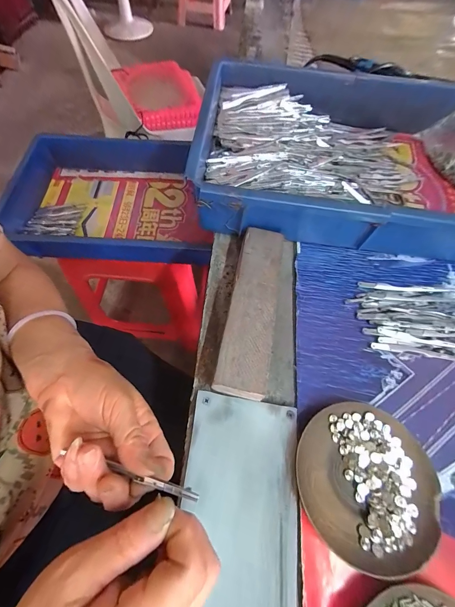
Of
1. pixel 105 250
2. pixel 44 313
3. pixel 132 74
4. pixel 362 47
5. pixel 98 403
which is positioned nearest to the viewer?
pixel 98 403

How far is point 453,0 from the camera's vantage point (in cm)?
79.0

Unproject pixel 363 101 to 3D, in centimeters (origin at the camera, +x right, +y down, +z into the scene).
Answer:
(21.3, -32.1, 43.2)

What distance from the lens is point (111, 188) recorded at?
23.33 inches

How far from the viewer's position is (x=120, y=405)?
0.191 metres

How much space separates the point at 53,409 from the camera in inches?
7.63

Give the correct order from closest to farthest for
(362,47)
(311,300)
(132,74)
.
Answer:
(311,300) < (362,47) < (132,74)

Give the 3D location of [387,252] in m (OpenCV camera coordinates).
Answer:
(0.200, -0.065, 0.348)

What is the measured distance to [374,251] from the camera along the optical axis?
349mm

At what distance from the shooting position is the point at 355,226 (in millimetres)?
299

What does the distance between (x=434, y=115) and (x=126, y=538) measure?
641mm

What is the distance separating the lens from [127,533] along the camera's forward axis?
0.470 feet

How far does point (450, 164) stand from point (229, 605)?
0.576 metres

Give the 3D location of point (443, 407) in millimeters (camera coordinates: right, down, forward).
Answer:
(210, 102, 278)

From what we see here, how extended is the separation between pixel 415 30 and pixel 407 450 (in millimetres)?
1124

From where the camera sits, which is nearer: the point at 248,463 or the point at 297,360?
the point at 248,463

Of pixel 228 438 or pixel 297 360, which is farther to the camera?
pixel 297 360

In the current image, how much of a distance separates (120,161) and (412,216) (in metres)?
0.602

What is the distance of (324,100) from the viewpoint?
1.408 feet

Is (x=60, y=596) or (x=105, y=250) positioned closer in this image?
(x=60, y=596)

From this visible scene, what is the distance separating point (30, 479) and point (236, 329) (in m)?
0.266

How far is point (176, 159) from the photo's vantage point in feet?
1.944
